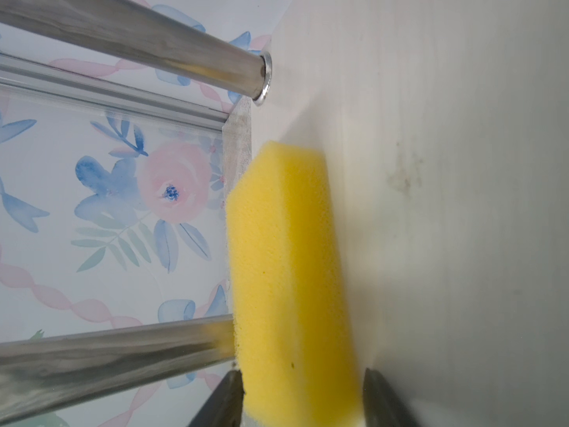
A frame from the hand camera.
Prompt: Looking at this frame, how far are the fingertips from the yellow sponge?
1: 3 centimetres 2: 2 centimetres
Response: 1

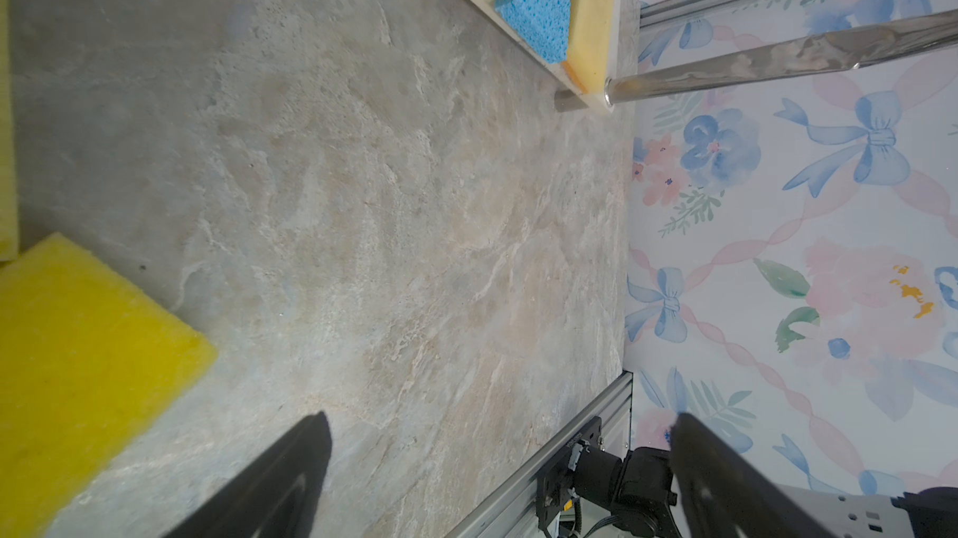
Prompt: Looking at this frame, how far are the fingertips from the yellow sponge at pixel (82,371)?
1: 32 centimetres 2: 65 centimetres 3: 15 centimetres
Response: 3

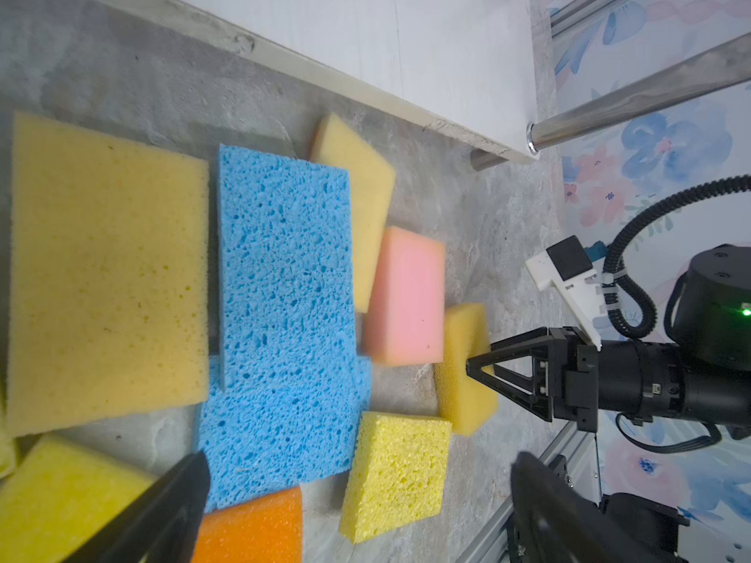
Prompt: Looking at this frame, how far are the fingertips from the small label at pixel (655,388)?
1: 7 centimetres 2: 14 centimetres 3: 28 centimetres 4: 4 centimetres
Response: 3

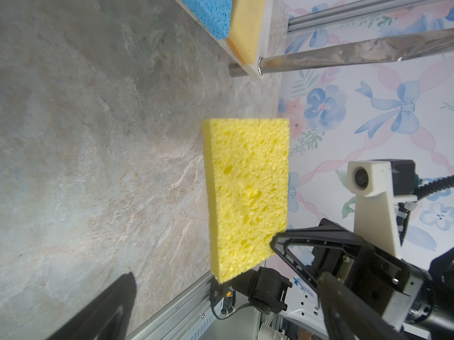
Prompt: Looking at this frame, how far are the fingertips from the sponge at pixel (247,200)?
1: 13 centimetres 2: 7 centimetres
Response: 2

